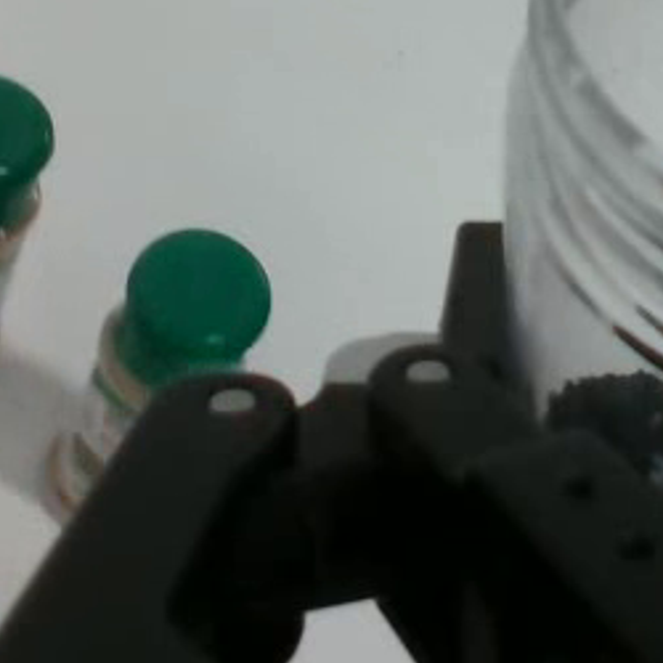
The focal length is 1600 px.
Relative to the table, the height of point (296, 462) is 31 cm.
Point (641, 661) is 34 cm above the table.
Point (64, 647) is 32 cm above the table.
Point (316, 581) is 30 cm above the table.
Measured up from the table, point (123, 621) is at 32 cm.
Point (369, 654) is 0 cm above the table.
